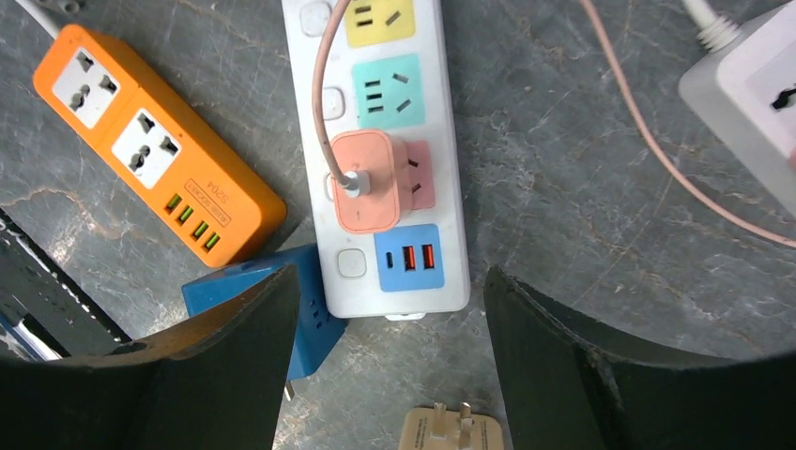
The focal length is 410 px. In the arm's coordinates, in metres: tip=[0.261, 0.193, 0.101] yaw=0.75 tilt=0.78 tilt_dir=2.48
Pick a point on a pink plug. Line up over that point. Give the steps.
Pink plug: pixel (369, 152)
Going straight down, the gripper lands at: (411, 244)
Offset right in the image ≈ -0.012 m
Offset up in the image ≈ 0.046 m
Image right, in the arm's axes = (cos(yaw), sin(yaw)) = (cos(0.75), sin(0.75)) = (0.732, 0.682)
Image up, in the arm's axes = (-sin(yaw), cos(yaw)) = (-0.682, 0.732)
Move = offset right × image right + offset up × image up = -0.012 × (0.732, 0.682) + 0.046 × (-0.682, 0.732) = (-0.040, 0.025) m
Goal = tip + move = (0.261, 0.193) + (-0.040, 0.025) = (0.221, 0.218) m
Length of the move = √((-0.040)² + 0.025²) = 0.047 m
Lined up to begin with (within 0.02 m)? 0.047 ≥ 0.02, so no
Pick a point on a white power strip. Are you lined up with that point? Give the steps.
White power strip: pixel (396, 272)
Going straight down, the gripper lands at: (411, 244)
Offset right in the image ≈ -0.008 m
Offset up in the image ≈ -0.014 m
Image right, in the arm's axes = (cos(yaw), sin(yaw)) = (cos(0.75), sin(0.75)) = (0.732, 0.682)
Image up, in the arm's axes = (-sin(yaw), cos(yaw)) = (-0.682, 0.732)
Move = offset right × image right + offset up × image up = -0.008 × (0.732, 0.682) + (-0.014) × (-0.682, 0.732) = (0.004, -0.016) m
Goal = tip + move = (0.261, 0.193) + (0.004, -0.016) = (0.265, 0.177) m
Length of the move = √(0.004² + (-0.016)²) = 0.016 m
Lined up (within 0.02 m)? 0.016 < 0.02, so yes
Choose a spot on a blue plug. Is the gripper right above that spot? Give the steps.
Blue plug: pixel (208, 291)
Going straight down, the gripper lands at: (411, 244)
Offset right in the image ≈ -0.097 m
Offset up in the image ≈ -0.020 m
Image right, in the arm's axes = (cos(yaw), sin(yaw)) = (cos(0.75), sin(0.75)) = (0.732, 0.682)
Image up, in the arm's axes = (-sin(yaw), cos(yaw)) = (-0.682, 0.732)
Move = offset right × image right + offset up × image up = -0.097 × (0.732, 0.682) + (-0.020) × (-0.682, 0.732) = (-0.057, -0.081) m
Goal = tip + move = (0.261, 0.193) + (-0.057, -0.081) = (0.204, 0.112) m
Length of the move = √((-0.057)² + (-0.081)²) = 0.099 m
Lined up (within 0.02 m)? 0.099 ≥ 0.02, so no
